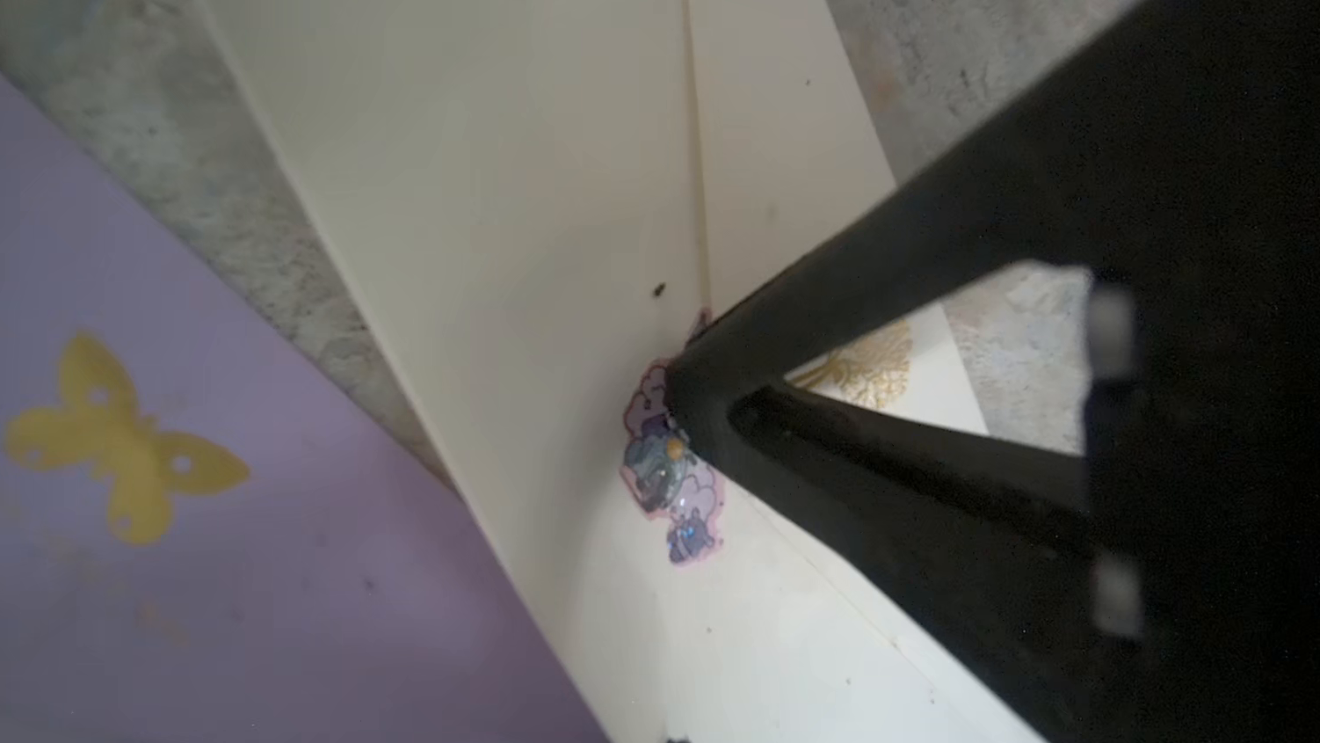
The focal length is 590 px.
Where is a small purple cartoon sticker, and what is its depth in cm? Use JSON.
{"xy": [676, 487], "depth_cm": 10.3}
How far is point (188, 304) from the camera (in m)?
0.081
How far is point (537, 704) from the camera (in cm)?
9.7
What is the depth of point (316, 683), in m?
0.086
